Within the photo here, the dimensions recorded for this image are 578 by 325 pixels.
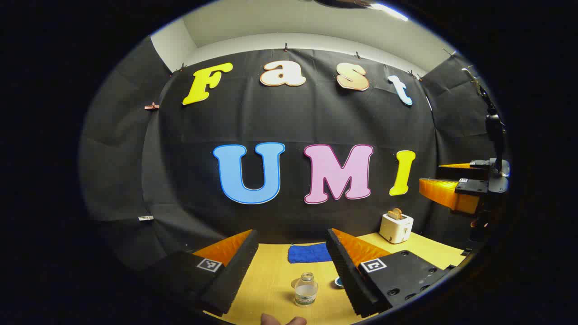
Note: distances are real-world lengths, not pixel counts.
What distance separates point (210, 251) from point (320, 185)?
1.958 ft

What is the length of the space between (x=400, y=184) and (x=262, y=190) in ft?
2.536

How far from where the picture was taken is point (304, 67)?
61.7cm

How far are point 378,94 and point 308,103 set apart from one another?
0.446m

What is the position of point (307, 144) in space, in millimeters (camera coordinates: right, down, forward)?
(65, -106, 640)

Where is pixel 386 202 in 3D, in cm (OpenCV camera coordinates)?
(54.9, 24.9, 69.7)

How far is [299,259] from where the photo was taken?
570 millimetres

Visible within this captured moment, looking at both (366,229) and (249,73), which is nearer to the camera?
(249,73)

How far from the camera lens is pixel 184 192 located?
0.628 m

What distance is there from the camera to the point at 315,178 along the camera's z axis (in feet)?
2.125

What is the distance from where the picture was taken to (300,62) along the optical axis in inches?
24.18

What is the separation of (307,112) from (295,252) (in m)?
0.795

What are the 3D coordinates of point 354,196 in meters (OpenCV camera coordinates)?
(0.311, 0.177, 0.670)

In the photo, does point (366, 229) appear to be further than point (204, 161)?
Yes

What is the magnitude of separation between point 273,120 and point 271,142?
0.381 feet

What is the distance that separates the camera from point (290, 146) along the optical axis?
2.088ft

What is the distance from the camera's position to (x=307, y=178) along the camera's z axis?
0.649m

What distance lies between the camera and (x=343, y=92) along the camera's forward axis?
2.079ft

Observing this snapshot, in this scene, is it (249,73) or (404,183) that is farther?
(404,183)

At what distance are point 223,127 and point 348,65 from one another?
812mm

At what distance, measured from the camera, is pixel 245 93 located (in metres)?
0.613
